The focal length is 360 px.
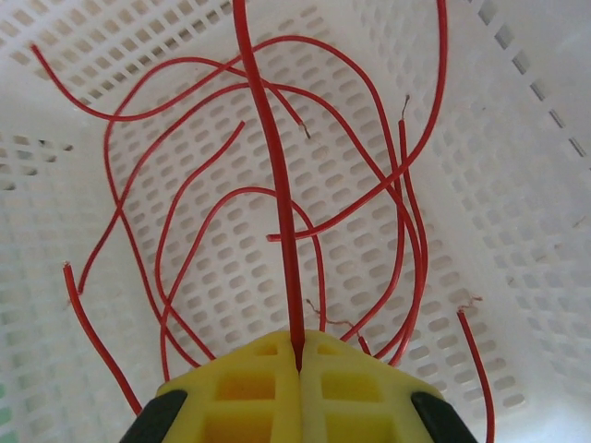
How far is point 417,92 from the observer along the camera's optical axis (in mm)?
177

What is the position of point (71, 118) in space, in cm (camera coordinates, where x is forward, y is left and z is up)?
(24.0, 14.8, 6.9)

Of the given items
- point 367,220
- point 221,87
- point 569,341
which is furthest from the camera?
point 221,87

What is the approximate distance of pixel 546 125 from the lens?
115mm

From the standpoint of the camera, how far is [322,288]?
20.3cm

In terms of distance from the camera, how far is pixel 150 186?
0.239 metres

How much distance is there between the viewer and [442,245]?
0.625 ft

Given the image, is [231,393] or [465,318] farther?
[465,318]

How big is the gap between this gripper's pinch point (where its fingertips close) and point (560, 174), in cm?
10.2

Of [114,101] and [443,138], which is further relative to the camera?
[114,101]

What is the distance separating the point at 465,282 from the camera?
18.7 cm

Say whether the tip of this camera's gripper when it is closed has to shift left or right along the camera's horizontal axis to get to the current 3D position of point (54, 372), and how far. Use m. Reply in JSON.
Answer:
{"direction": "left", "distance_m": 0.118}

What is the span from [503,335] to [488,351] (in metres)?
0.011

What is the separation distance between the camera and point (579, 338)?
0.464ft

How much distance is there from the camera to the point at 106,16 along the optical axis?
8.01 inches

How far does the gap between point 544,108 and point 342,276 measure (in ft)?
0.404

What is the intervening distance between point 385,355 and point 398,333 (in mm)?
15

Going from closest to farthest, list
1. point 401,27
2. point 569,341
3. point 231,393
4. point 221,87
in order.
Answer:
point 231,393, point 569,341, point 401,27, point 221,87

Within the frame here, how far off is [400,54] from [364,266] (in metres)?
0.110

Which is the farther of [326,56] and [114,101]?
[114,101]

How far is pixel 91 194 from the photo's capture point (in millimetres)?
239

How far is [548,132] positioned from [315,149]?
0.395 ft

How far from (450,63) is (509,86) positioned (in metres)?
0.032

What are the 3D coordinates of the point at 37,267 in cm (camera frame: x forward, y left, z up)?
(19.1, 13.6, -2.4)

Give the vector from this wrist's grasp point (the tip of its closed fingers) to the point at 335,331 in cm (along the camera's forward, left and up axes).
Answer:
(10.7, -2.2, -2.7)

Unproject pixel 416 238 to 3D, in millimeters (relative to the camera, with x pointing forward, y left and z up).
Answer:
(193, -66, -9)

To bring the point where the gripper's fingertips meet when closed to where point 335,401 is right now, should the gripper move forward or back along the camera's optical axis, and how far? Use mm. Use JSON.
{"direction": "back", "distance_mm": 33}
